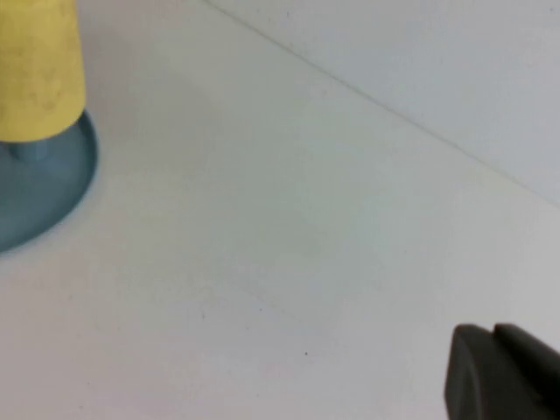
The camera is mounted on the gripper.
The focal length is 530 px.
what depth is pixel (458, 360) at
~110 mm

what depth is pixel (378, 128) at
~519 mm

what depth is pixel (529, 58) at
~466 mm

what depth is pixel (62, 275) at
~327 mm

